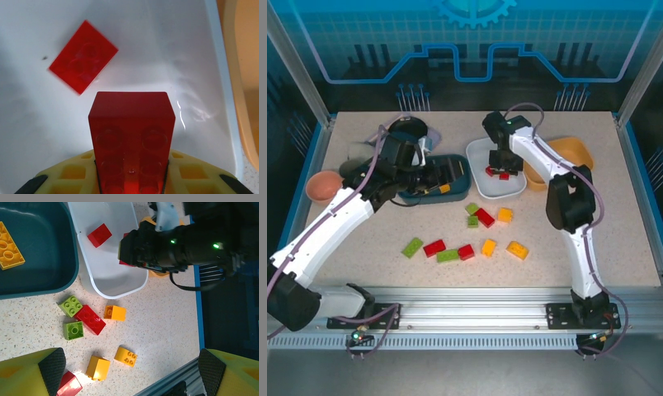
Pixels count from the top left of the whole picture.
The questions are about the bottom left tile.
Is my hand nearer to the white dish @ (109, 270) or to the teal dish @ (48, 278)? The teal dish
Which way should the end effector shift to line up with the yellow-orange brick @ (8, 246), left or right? Left
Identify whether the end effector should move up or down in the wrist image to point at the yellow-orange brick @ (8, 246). Up
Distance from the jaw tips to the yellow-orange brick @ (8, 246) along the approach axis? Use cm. 18.0 cm
